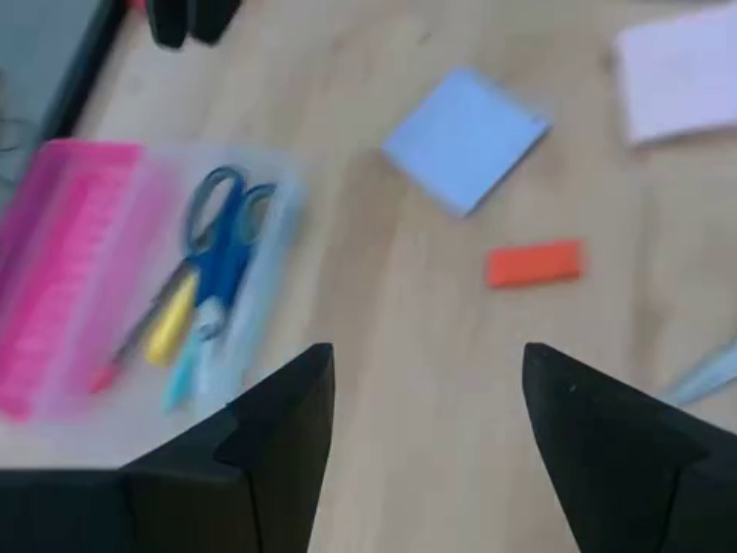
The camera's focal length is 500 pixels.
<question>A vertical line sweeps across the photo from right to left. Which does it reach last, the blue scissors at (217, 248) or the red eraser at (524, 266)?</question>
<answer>the blue scissors</answer>
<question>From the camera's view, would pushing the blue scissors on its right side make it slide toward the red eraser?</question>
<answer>no</answer>
